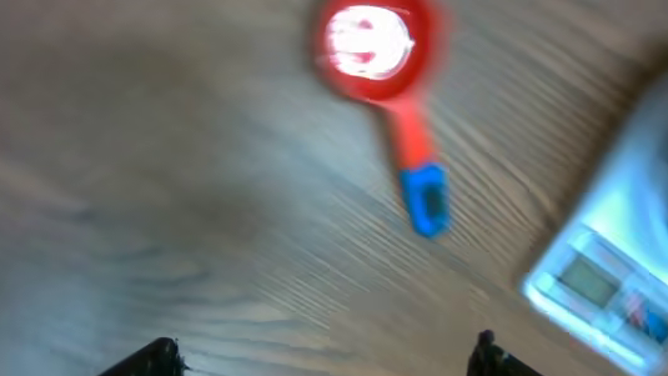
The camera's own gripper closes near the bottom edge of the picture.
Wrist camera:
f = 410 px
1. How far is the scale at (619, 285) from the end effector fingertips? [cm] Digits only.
28.3
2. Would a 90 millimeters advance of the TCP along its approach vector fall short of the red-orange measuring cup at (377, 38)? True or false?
True
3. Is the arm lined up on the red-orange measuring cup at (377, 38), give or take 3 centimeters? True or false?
False
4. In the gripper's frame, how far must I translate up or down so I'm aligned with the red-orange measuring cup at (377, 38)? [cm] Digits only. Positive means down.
-6.3
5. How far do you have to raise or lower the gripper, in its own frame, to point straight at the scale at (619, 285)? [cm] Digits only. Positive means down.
9.7
